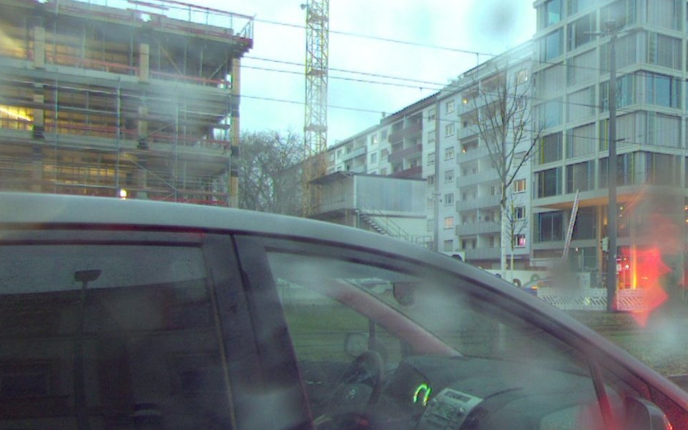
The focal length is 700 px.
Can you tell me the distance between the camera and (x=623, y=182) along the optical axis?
5366 cm

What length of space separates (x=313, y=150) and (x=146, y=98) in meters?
25.4

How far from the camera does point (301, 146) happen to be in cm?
6847

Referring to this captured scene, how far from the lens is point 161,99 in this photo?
44103mm

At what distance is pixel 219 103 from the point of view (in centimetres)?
4853

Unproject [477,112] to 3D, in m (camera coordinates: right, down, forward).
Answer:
(2.23, -1.63, 11.50)

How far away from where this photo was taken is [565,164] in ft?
201

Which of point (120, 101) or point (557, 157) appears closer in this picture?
point (120, 101)

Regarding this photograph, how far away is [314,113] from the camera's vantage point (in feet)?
223

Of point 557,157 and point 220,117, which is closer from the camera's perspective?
point 220,117

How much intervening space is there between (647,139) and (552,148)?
11.0 meters

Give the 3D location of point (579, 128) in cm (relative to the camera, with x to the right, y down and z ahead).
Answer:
(2070, -734, 5953)

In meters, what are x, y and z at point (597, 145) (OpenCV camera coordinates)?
(21.36, -5.64, 56.90)

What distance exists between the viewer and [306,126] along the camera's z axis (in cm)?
6776

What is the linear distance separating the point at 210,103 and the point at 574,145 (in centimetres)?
3118

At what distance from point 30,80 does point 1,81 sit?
77.6 inches

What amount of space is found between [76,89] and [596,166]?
3897cm

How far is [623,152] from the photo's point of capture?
177 ft

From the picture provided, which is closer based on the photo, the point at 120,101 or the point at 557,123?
the point at 120,101

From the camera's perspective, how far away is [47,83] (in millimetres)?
44732

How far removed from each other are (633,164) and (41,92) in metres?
42.0
